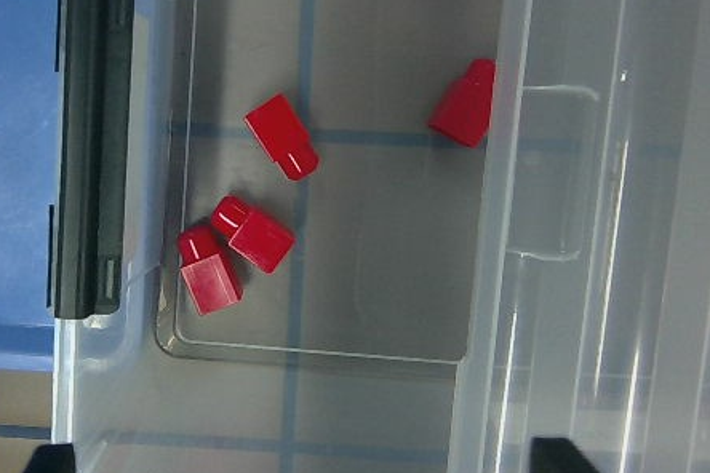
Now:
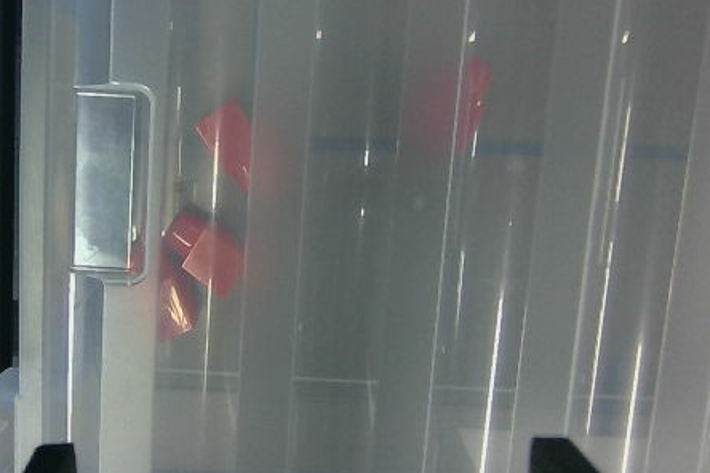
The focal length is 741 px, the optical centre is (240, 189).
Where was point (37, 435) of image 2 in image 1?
[113, 376]
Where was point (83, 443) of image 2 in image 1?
[154, 383]
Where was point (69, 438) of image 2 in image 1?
[141, 379]
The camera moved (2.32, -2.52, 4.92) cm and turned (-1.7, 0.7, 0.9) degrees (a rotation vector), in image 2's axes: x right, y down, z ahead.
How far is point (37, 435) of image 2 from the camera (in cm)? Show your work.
Same point in image 1: (113, 376)
Lens distortion: small
Without the rotation = (113, 376) rotated by (1.7, -0.7, -0.9) degrees = (107, 355)
Disparity in y = 355 - 435 = -80 px
Pixels from centre = 355 - 189 = 166 px
Depth = (focal length * move down - pixels from centre * move ahead) / disparity = (741 * (-2.52) - 166 * 4.92) / (-80) = (-1867.32 - 816.72) / (-80) = -2684.04 / (-80) = 33.6 cm
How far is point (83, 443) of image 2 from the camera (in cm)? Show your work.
Same point in image 1: (154, 383)
Lens distortion: small
Without the rotation = (154, 383) rotated by (1.7, -0.7, -0.9) degrees = (148, 361)
Disparity in y = 361 - 443 = -82 px
Pixels from centre = 361 - 189 = 172 px
Depth = (focal length * move down - pixels from centre * move ahead) / disparity = (741 * (-2.52) - 172 * 4.92) / (-82) = (-1867.32 - 846.24) / (-82) = -2713.56 / (-82) = 33.1 cm
